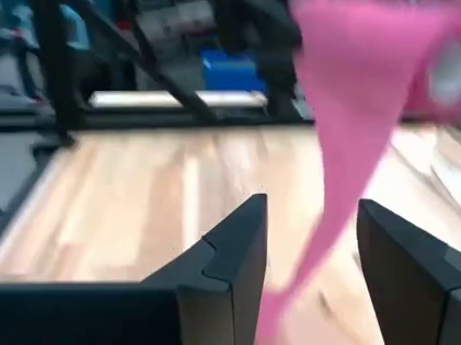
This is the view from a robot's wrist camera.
Along the gripper's pointing direction, the pink bandage roll at column 392, row 59 lies ahead of the fingertips by 0.03 m.
Laterally, the pink bandage roll at column 392, row 59 lies away from the gripper tips by 0.03 m to the right.
Viewed through the wrist-mounted camera, the pink bandage roll at column 392, row 59 is displaced vertically from the gripper's boresight by 0.04 m up.
